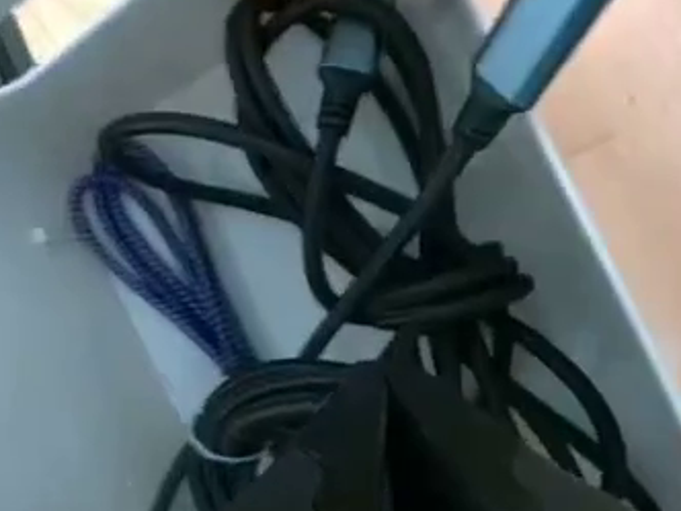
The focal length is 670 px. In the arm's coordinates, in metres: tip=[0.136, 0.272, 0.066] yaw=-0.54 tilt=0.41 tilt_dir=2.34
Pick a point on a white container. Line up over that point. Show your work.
White container: at (27, 380)
Where the gripper would land: (421, 333)
Error right in the image ≈ -0.094 m
Error up in the image ≈ -0.022 m
Image right, in the arm's axes = (cos(yaw), sin(yaw)) = (cos(-0.54), sin(-0.54)) = (0.858, -0.514)
Image up, in the arm's axes = (-sin(yaw), cos(yaw)) = (0.514, 0.858)
Move = error right × image right + error up × image up = -0.094 × (0.858, -0.514) + (-0.022) × (0.514, 0.858) = (-0.092, 0.029) m
New position = tip + move = (0.136, 0.272) + (-0.092, 0.029) = (0.044, 0.301) m
Length of the move = √((-0.092)² + 0.029²) = 0.096 m
Already lined up (within 0.02 m)? 0.096 ≥ 0.02, so no
